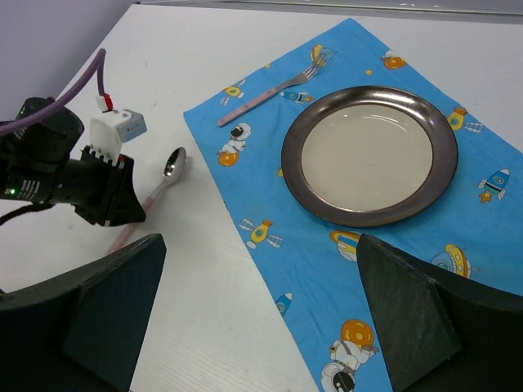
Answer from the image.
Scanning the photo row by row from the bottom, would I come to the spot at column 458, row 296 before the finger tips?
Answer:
yes
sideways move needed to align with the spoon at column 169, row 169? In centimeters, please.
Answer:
left: 14.6 centimeters
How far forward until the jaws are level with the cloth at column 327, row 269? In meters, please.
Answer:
0.109 meters
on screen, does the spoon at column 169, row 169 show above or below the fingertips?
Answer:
above
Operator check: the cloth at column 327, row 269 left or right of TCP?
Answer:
right
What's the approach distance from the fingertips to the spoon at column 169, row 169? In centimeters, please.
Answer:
28.8 centimeters
